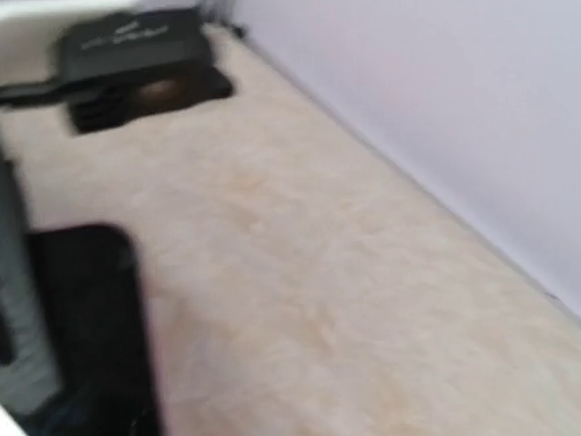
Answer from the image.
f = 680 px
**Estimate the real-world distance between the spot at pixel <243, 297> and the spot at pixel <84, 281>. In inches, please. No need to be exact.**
10 inches

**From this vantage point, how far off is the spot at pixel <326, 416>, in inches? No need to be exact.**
15 inches

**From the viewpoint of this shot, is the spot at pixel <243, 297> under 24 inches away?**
Yes

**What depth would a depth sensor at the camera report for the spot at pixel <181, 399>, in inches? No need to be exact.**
15 inches

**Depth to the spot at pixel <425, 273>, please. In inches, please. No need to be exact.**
21 inches

